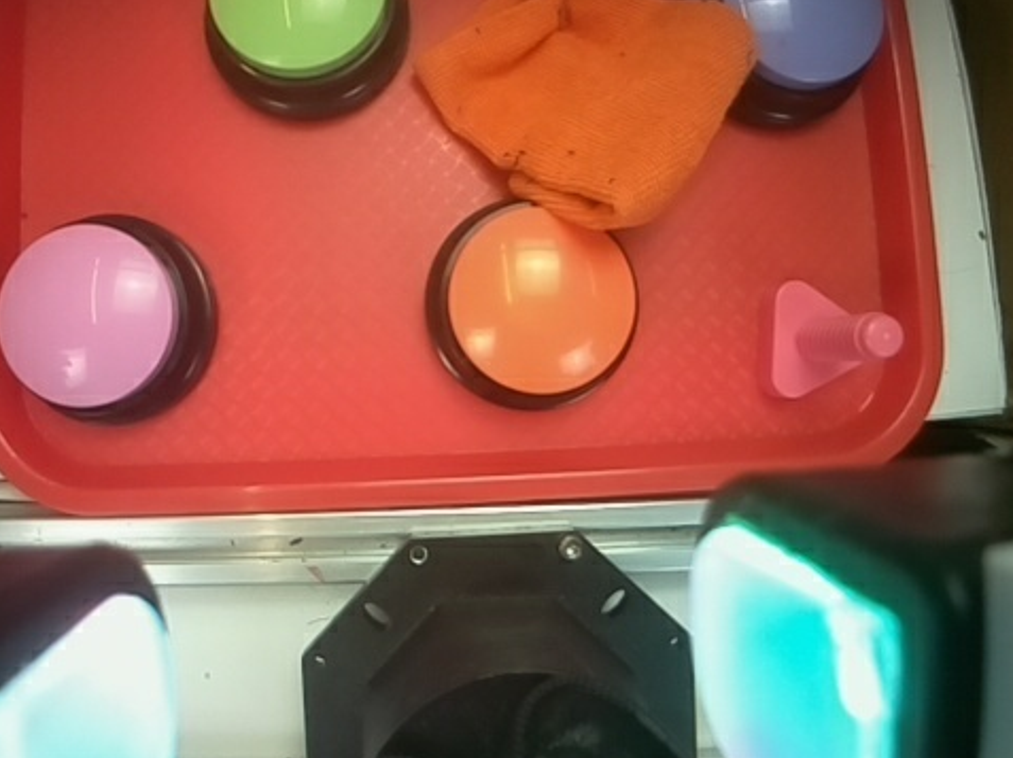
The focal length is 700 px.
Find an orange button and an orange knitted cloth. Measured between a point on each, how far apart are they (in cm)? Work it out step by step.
Orange button: at (536, 302), depth ≈ 26.3 cm
Orange knitted cloth: at (591, 83), depth ≈ 27.4 cm
Offset in the image plane ≈ 9.0 cm
Depth offset = 27.4 - 26.3 = 1.1 cm
Straight-line distance = √(offset in the image plane² + depth offset²) = √(9.0² + 1.1²) = 9.1 cm
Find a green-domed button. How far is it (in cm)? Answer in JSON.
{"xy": [302, 5], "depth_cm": 26.9}
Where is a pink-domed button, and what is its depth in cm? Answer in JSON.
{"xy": [96, 315], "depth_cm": 25.8}
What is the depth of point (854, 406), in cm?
29.6
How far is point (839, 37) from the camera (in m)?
0.271
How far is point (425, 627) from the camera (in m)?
0.255
